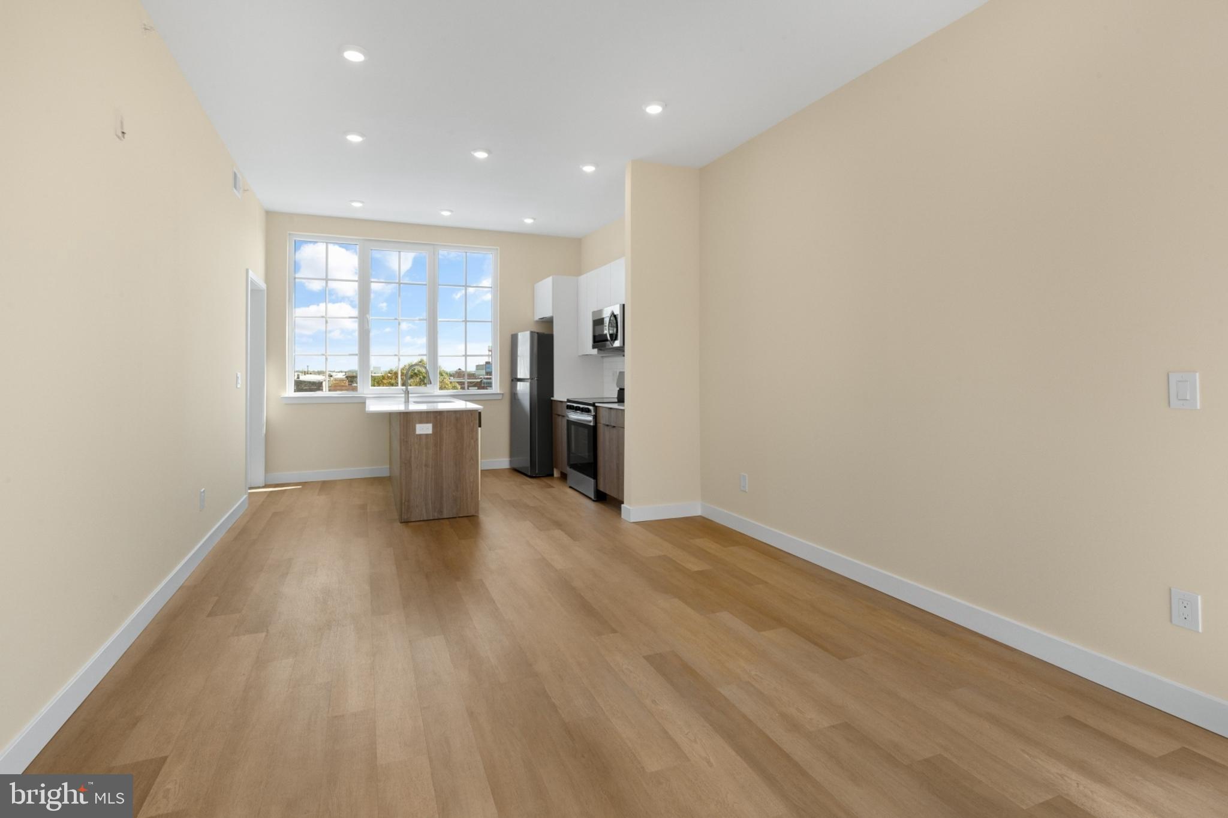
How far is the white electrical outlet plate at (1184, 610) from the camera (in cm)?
204.3
